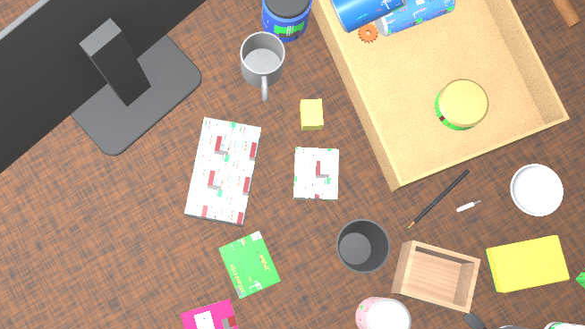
Need depth of the point at (3, 9) from the camera. No need to be exact. Don't use digits.

One hundred twenty centimetres.

Now find how far the can @ (462, 105) is from the plug @ (475, 324). No need to be exact. Don't use digits.

Thirty-six centimetres.

Could you tell me how far apart the bin @ (436, 276) and the point at (163, 269) really are? No need to be exact. Don't use digits.

Forty-five centimetres.

How far from the camera would you say the point at (338, 67) is? No need to be exact. Don't use digits.

One hundred twenty centimetres.

Is the camera more than 260 centimetres away from the bin @ (436, 276)? Answer yes or no.

No.

What's the camera depth reading for the plug @ (475, 324)? No need to be exact. Don't use digits.

One hundred fifteen centimetres.

Range to the can @ (462, 105)? No need to be exact. Don't use digits.

One hundred eighteen centimetres.

